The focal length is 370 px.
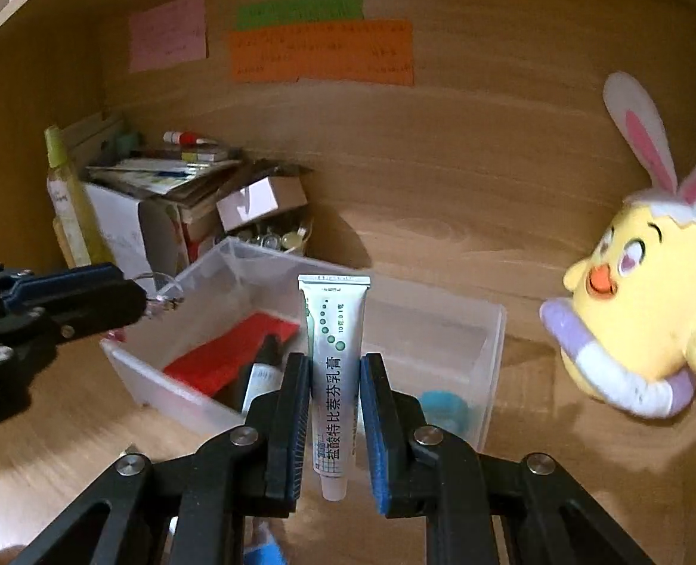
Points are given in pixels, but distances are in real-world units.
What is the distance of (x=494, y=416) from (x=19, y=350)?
299mm

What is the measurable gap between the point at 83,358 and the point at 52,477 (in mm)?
141

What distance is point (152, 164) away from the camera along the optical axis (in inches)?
13.79

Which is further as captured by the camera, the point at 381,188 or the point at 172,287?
the point at 381,188

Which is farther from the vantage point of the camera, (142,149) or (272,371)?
(142,149)

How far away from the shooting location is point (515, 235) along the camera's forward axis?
0.35 metres

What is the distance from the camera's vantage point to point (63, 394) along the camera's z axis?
0.867ft

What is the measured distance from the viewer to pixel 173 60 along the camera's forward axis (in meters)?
0.36

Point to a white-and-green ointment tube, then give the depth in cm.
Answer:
[337,356], 11.9 cm

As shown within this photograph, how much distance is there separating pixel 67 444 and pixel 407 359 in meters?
0.31

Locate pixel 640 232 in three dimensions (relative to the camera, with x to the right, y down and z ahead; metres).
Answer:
(0.216, -0.035, 0.207)

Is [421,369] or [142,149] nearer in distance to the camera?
[421,369]

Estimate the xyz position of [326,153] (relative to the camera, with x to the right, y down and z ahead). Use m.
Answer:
(-0.022, -0.137, 0.375)

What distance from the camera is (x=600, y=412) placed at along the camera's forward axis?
25.4 centimetres

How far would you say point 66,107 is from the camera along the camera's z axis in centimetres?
37.1

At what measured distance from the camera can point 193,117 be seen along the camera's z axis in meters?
0.40

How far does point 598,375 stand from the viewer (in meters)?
0.21

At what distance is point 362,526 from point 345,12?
0.42 metres
